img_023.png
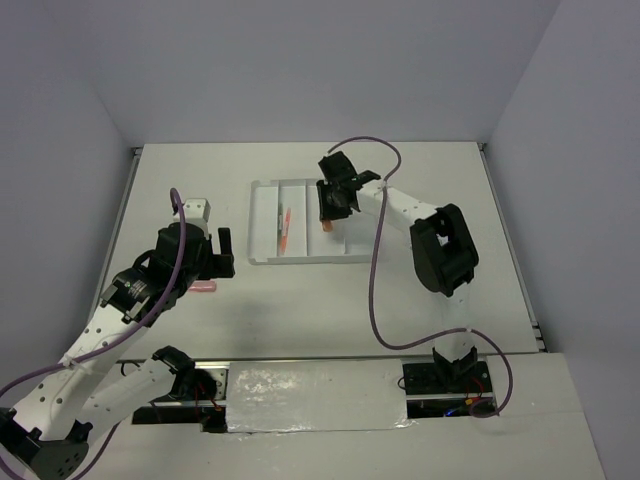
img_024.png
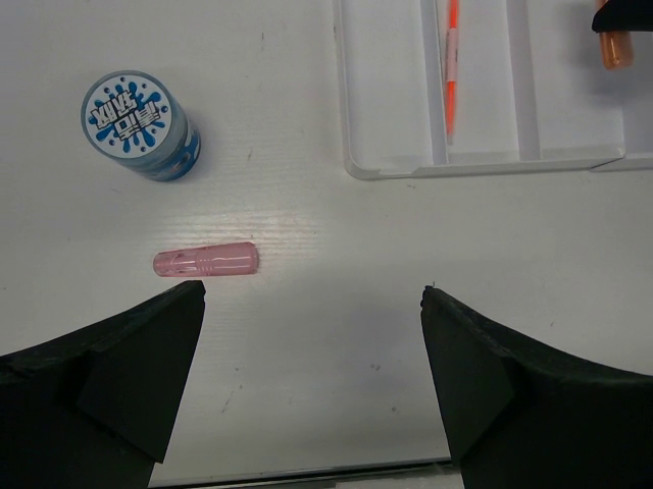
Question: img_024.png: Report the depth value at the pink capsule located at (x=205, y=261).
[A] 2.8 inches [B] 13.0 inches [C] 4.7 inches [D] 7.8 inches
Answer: [B]

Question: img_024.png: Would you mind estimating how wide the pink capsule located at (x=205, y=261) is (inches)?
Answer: 1.0 inches

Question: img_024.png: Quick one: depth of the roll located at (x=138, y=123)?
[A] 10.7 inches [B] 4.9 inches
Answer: [A]

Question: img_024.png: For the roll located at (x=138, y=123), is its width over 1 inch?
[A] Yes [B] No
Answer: [A]

